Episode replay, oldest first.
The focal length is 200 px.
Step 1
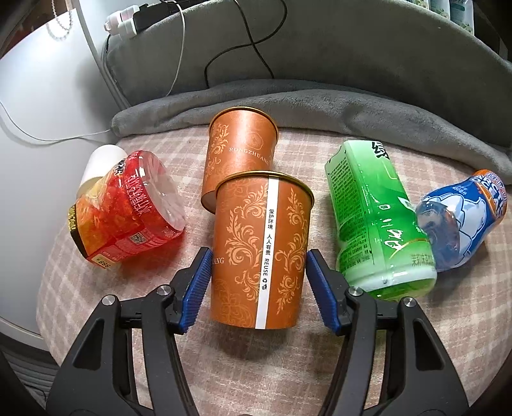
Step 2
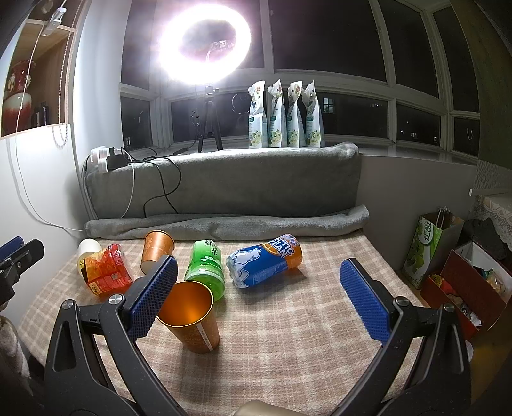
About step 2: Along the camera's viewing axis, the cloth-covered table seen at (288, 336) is 221 mm out.
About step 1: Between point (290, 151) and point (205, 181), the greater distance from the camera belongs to point (290, 151).
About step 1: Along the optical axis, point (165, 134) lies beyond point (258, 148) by 145 mm.
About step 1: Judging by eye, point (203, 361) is 108 mm from the camera.
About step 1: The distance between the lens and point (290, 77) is 232 mm.
